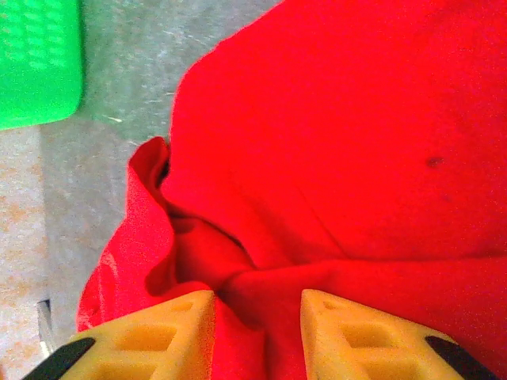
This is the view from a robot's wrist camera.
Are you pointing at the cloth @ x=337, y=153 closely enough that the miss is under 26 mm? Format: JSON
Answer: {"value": false}
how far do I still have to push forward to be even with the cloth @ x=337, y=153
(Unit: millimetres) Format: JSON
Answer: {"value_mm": 13}
